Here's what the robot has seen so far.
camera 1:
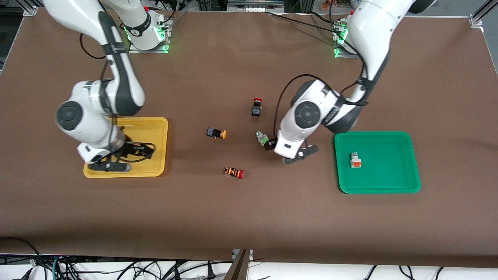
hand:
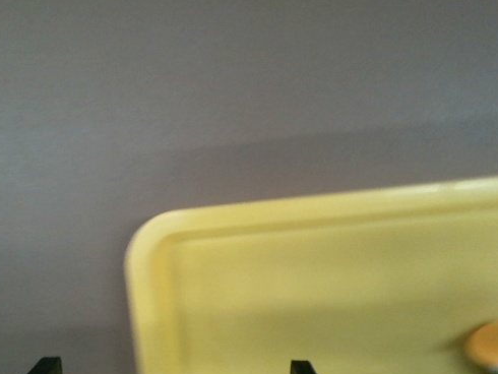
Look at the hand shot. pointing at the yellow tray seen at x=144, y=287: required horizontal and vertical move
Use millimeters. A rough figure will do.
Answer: left by 29, up by 9
